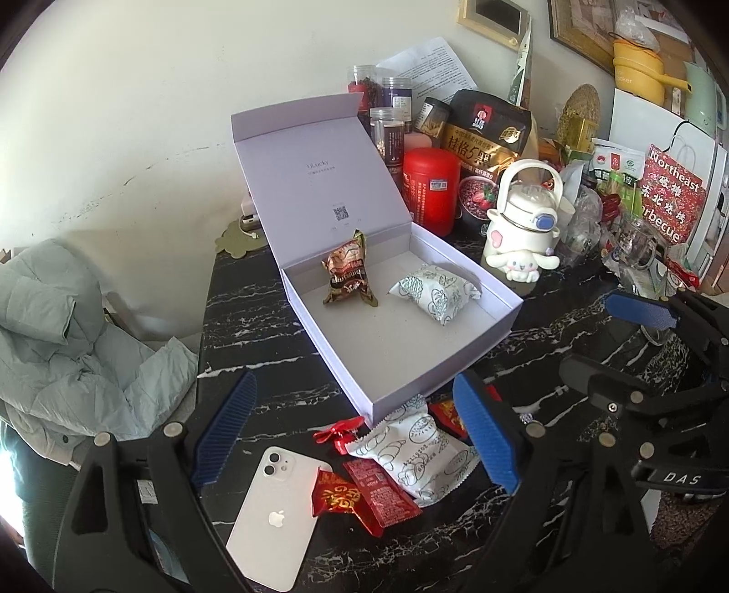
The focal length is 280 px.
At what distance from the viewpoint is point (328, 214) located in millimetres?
390

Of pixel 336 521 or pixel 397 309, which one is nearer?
pixel 336 521

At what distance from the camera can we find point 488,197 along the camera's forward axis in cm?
42.9

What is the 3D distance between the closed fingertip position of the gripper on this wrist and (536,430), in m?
0.086

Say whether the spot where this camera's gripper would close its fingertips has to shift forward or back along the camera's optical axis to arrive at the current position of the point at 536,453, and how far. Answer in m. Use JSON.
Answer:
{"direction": "back", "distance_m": 0.075}

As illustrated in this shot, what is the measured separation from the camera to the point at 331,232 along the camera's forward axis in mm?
388

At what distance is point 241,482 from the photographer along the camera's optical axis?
0.697 feet

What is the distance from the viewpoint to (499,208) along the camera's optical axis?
32.0 cm

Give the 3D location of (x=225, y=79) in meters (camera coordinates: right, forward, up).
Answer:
(-0.258, 0.390, 0.421)

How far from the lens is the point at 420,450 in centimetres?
19.4

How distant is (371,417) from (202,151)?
0.582 meters

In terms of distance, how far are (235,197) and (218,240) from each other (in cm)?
10.8

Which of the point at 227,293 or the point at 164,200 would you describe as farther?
the point at 164,200

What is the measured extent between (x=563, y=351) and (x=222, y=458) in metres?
0.397

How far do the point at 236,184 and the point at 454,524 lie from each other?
2.225ft

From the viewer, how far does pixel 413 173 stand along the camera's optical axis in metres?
0.425

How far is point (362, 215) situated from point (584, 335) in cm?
38.7

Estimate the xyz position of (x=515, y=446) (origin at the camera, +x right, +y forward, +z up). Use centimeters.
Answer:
(4.5, 6.1, -4.4)

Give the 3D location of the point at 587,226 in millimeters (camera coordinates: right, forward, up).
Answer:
(395, 347, 111)

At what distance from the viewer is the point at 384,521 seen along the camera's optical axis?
15.9 cm

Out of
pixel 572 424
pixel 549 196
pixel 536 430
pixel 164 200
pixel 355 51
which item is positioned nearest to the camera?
pixel 536 430

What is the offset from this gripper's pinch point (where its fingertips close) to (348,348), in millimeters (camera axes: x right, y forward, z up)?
(-8, 200, -32)

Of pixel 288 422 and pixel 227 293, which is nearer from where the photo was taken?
pixel 288 422

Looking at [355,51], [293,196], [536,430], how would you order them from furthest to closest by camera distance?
[355,51] → [293,196] → [536,430]

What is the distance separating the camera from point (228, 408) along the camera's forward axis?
0.084 metres

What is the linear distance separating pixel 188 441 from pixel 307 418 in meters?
0.223

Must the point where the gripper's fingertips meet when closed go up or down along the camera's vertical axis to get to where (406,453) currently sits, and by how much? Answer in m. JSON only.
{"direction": "down", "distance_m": 0.095}
